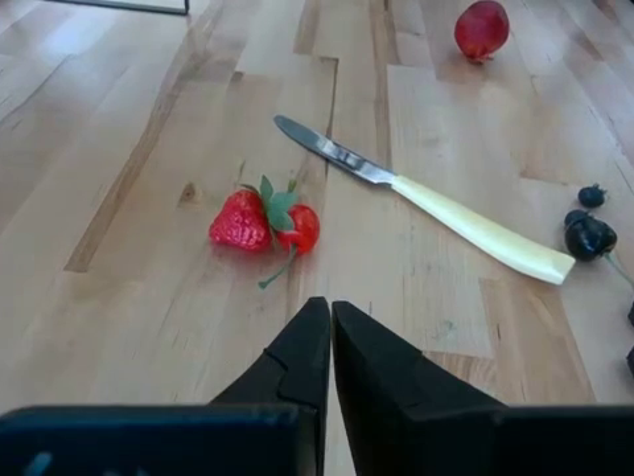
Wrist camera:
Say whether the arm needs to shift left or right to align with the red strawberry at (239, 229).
left

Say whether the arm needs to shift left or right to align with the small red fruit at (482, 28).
right

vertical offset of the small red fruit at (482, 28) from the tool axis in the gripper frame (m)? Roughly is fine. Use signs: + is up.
0.11

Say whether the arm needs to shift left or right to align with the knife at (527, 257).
right

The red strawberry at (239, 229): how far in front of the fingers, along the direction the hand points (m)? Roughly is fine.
0.11

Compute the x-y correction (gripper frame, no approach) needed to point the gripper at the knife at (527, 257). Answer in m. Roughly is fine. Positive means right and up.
0.12, -0.03

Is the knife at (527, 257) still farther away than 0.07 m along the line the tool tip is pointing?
Yep.

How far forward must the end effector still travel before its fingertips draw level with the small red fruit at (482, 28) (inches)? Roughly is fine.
13

